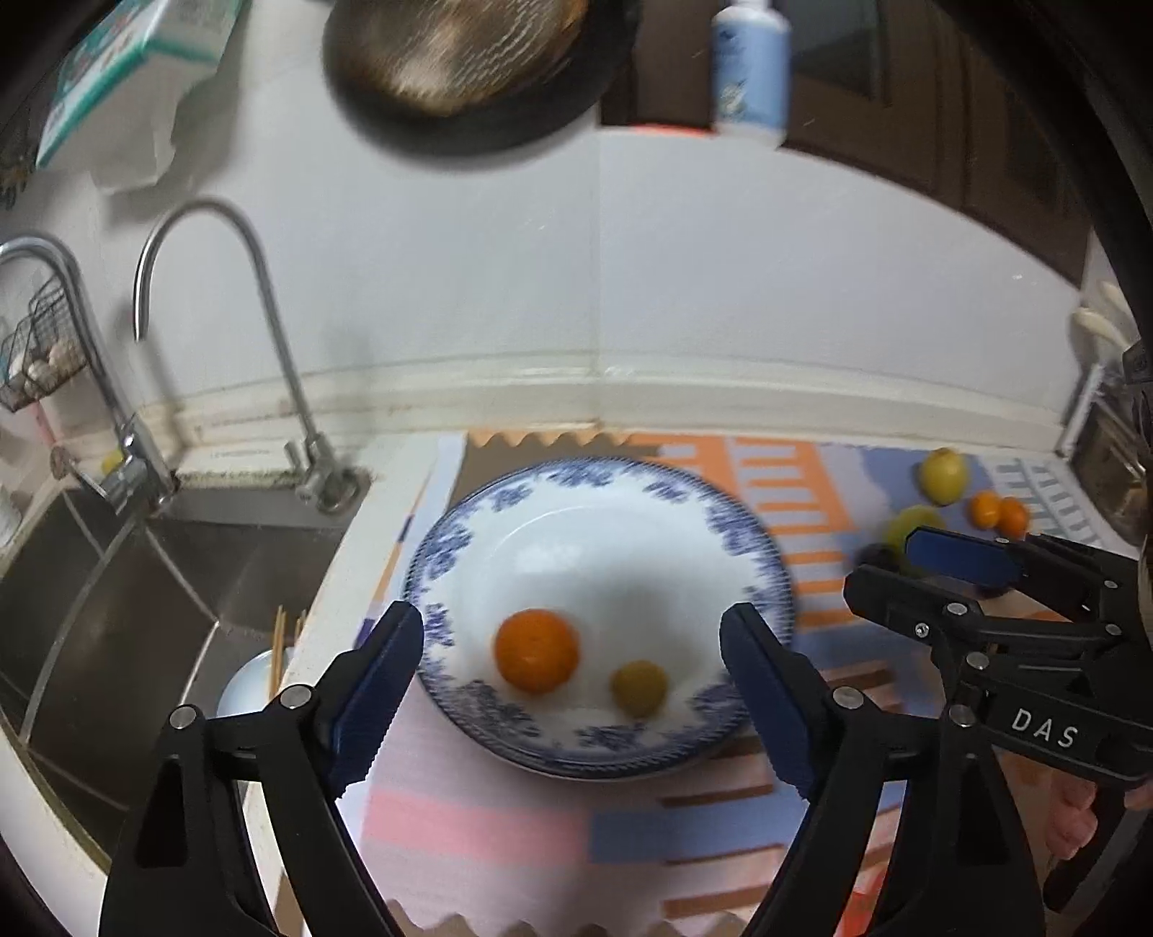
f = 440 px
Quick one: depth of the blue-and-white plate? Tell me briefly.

It's roughly 26.5 cm from the lens.

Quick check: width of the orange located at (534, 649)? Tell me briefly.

3.9 cm

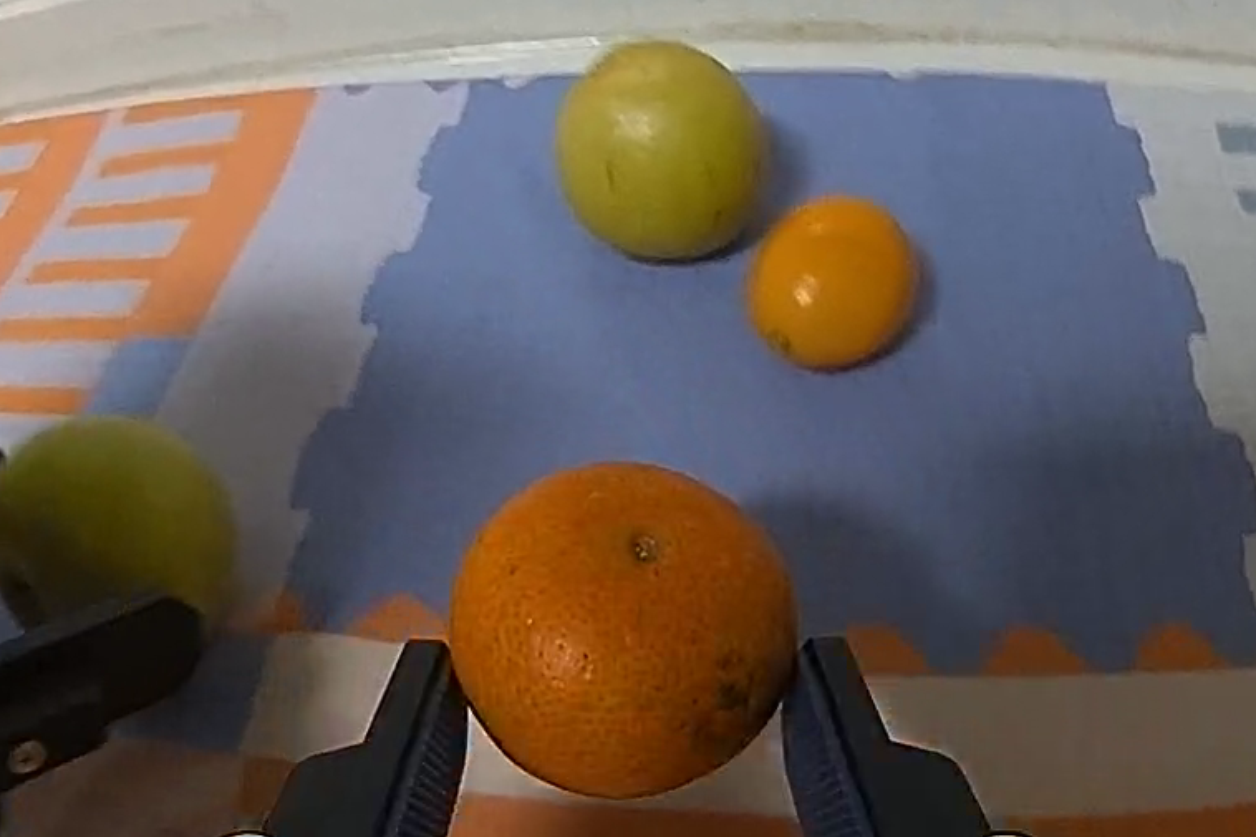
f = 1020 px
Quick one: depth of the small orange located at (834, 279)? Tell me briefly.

It's roughly 19.4 cm from the lens.

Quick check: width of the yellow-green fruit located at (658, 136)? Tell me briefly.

4.5 cm

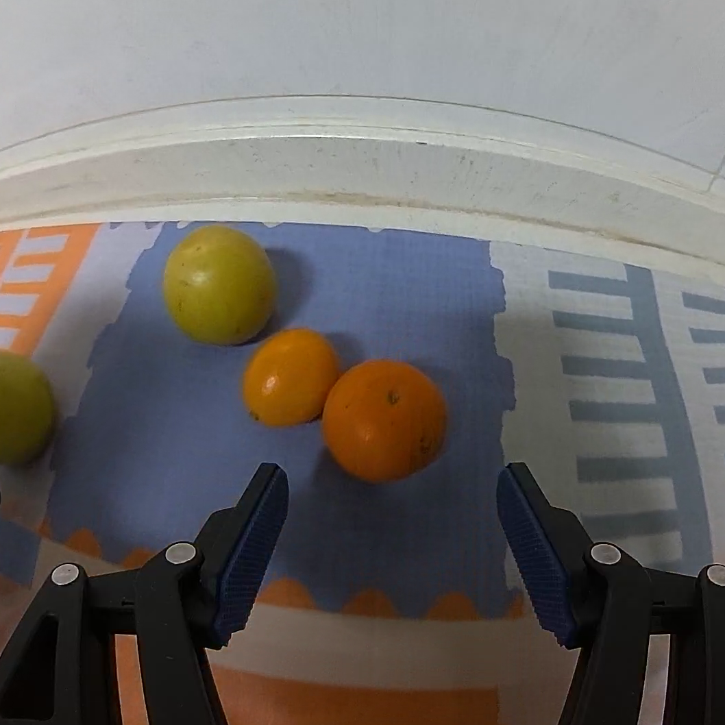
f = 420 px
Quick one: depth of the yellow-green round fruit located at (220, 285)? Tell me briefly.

It's roughly 14.6 cm from the lens.

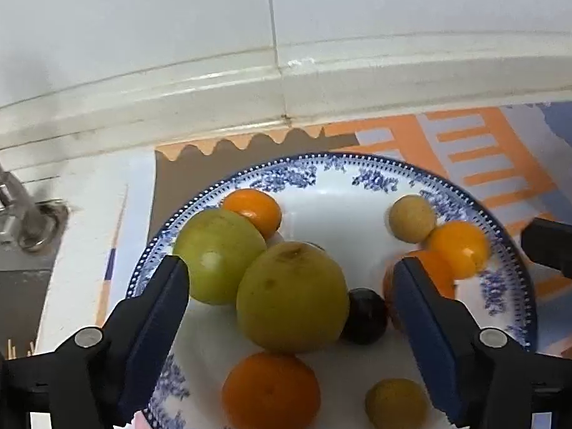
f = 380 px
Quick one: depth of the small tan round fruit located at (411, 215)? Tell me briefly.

It's roughly 20.8 cm from the lens.

